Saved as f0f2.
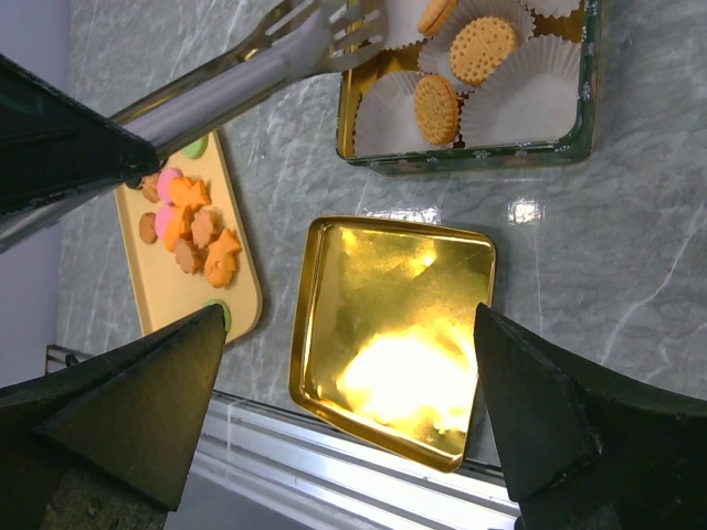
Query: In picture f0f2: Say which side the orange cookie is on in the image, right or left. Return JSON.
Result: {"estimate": "right"}
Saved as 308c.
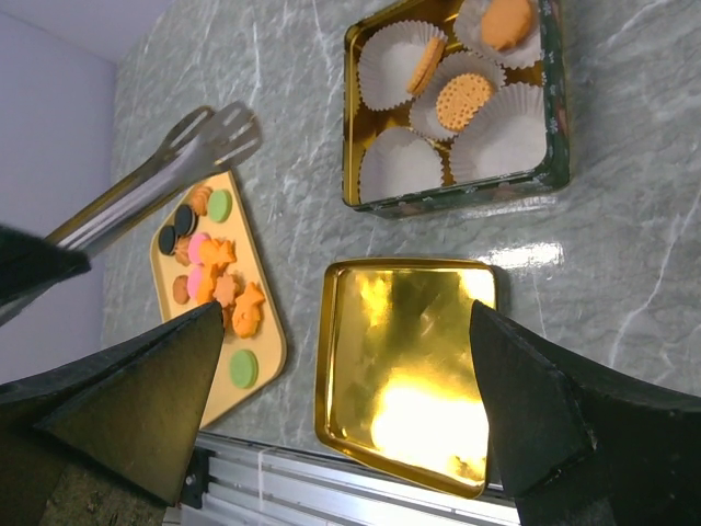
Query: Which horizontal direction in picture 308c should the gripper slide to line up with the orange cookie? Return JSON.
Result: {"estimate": "right"}
